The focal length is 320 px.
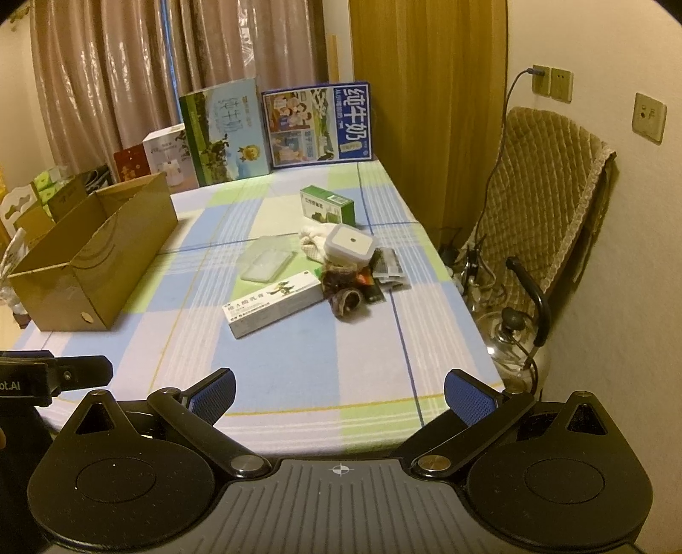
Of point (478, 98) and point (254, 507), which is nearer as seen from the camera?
point (254, 507)

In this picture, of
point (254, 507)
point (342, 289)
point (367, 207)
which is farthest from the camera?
point (367, 207)

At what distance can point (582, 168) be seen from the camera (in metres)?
0.52

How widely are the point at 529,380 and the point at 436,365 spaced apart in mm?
277

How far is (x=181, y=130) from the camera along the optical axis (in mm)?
684

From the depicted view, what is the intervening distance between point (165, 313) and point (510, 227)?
91.6 cm

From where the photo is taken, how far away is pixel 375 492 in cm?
4.9

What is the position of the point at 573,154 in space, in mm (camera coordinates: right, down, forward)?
(541, -324, 539)

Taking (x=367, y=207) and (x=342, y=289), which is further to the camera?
(x=367, y=207)

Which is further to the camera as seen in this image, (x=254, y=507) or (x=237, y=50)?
(x=237, y=50)

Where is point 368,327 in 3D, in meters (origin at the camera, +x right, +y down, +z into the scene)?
(0.034, 0.039, 0.379)

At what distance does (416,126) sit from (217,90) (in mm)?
593

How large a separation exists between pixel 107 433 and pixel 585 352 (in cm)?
94.8

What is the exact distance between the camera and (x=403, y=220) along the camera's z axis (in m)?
0.57

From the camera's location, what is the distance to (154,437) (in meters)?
0.07

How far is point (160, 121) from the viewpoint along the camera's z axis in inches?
54.59

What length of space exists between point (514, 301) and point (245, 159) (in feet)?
2.85

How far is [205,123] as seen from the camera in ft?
2.25

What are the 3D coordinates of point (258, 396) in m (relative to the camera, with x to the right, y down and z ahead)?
(-0.085, 0.107, 0.314)

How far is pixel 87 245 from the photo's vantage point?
0.35 metres

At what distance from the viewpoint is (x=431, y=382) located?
311 mm

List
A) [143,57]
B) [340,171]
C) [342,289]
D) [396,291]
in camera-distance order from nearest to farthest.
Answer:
1. [342,289]
2. [396,291]
3. [340,171]
4. [143,57]

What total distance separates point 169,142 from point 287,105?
335 mm
